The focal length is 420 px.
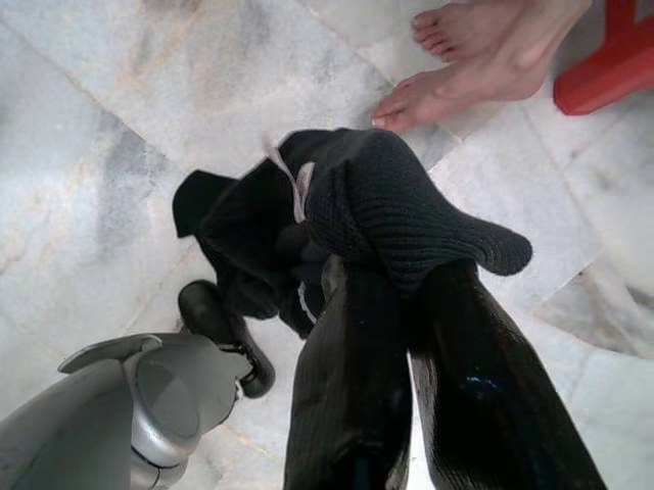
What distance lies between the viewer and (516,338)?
2.46 inches

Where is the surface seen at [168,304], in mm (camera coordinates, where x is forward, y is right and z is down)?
(649, -251, 99)

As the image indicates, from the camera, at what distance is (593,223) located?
0.73m

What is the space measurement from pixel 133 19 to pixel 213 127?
209 mm

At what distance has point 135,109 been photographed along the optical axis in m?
0.64

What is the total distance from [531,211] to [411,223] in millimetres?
726

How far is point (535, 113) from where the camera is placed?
71.1 centimetres

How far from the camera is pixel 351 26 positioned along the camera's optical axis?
67.9 centimetres

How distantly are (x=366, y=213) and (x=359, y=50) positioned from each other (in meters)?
0.68

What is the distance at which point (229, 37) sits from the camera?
66.0 centimetres

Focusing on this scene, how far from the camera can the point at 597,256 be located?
2.392 ft

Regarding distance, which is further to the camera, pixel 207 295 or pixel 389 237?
pixel 207 295

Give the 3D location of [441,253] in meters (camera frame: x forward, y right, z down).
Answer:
(0.072, 0.020, 0.002)

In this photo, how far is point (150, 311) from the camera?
0.65 meters

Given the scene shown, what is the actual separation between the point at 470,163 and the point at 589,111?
22.1 centimetres

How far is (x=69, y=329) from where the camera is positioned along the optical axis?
2.076 ft

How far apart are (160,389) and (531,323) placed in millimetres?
643

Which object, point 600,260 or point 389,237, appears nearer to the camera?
point 389,237

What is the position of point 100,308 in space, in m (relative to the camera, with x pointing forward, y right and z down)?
(0.637, -0.352, 0.104)

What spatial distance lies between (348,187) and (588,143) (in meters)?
0.80

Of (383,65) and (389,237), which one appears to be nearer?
(389,237)
